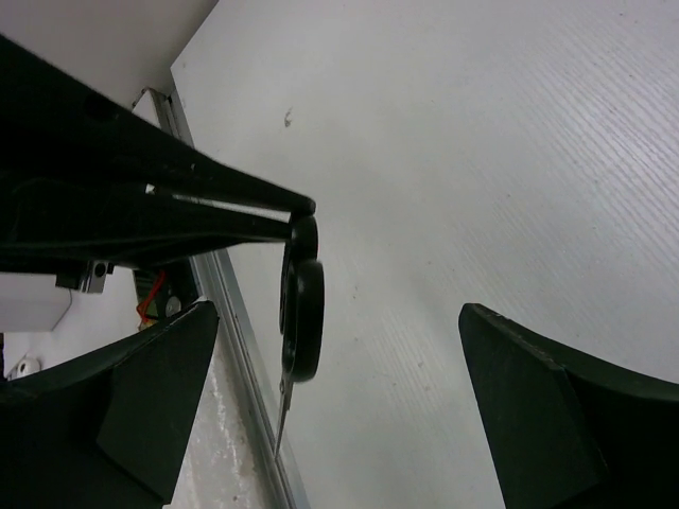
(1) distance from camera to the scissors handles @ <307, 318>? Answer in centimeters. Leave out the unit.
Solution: 13.3
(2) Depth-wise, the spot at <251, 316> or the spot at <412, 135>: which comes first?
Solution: spot at <412, 135>
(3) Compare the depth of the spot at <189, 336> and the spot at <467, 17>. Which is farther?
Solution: spot at <467, 17>
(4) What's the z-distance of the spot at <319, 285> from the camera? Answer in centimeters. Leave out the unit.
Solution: 13.5
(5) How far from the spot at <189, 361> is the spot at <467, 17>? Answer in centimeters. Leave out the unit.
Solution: 35.1
